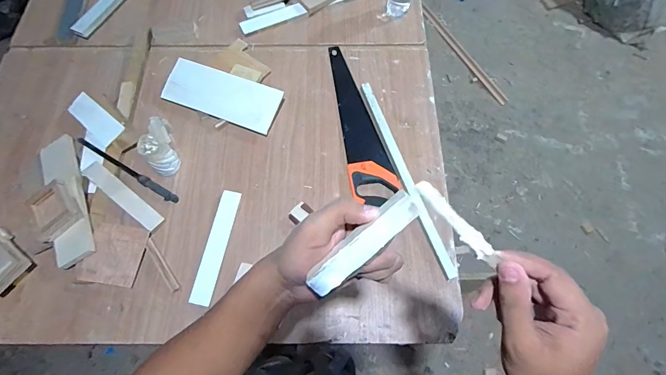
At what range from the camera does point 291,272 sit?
301mm

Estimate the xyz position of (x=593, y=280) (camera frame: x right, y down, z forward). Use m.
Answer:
(1.114, 0.397, 1.541)

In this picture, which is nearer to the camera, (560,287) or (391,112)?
(560,287)

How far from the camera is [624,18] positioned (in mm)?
2000

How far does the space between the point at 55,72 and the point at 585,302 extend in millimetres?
1321

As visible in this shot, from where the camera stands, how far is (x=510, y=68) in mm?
2020

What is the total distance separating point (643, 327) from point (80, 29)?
2.24 meters

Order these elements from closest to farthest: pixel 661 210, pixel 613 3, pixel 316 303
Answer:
pixel 316 303, pixel 661 210, pixel 613 3

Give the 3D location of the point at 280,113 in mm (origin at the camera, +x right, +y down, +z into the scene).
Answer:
(-138, -195, 950)

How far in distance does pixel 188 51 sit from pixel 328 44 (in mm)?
405

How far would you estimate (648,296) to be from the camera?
1.51 m

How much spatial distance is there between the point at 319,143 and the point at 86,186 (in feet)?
1.90

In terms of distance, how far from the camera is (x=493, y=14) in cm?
217.7

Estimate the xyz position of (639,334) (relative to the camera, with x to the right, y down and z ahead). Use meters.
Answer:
(1.187, 0.570, 1.395)

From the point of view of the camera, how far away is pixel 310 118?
94.7 cm

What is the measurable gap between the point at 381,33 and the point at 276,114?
419 millimetres

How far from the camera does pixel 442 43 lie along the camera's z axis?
2.05 meters

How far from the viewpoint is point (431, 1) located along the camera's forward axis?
7.138 feet

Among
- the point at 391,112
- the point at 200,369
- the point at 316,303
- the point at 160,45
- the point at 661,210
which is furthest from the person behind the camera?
the point at 661,210

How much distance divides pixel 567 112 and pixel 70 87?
212.1cm

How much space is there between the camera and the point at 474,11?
7.129ft

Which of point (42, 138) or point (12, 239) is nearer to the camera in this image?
point (12, 239)

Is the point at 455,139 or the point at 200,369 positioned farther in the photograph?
the point at 455,139
